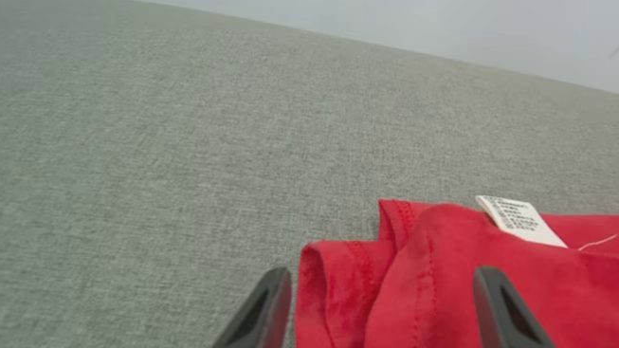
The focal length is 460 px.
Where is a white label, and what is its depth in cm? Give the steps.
Pixel: (513, 214)
Endpoints: (477, 200), (555, 233)
Apparent span = √((555 - 477)² + (233 - 200)²) = 85 px
Actual span ≈ 3.1 cm
Depth = focal length × actual span / apparent span = 460 × 3.1 / 85 = 16.8 cm
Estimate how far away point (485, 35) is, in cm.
51.1
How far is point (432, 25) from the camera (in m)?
0.503
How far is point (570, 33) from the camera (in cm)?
51.1
